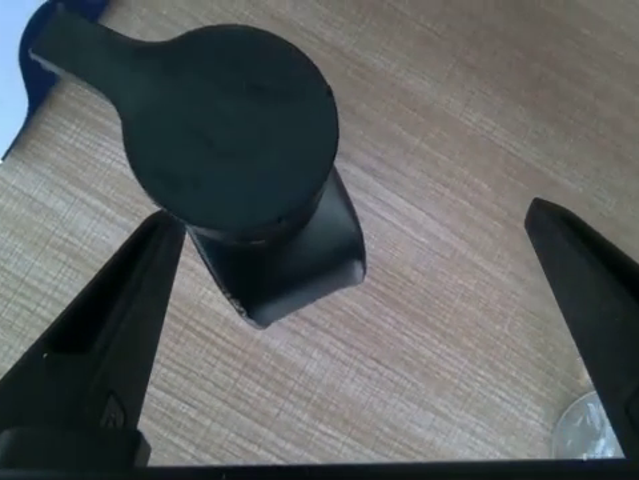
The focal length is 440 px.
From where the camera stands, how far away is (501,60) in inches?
8.29

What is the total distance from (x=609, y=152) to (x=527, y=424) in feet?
0.449

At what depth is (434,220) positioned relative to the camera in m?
0.200

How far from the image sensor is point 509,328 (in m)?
0.198

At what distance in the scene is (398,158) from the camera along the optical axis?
0.201 meters

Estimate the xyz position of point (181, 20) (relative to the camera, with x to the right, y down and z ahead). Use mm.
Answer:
(-63, -101, 197)

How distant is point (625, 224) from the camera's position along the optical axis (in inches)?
8.23

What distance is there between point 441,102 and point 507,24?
0.055m

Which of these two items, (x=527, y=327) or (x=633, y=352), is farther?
(x=527, y=327)

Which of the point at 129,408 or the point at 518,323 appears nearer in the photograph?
the point at 129,408

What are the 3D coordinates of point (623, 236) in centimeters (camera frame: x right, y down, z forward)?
(14.8, -0.2, 20.8)

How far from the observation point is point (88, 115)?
7.42 inches

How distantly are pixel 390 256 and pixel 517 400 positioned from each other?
0.285 feet

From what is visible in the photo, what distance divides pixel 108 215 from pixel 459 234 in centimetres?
15.6

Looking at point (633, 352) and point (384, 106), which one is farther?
point (384, 106)

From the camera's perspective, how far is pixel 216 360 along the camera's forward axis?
0.184 metres

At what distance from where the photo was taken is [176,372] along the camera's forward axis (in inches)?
7.18

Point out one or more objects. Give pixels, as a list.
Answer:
- bottle (245,147)
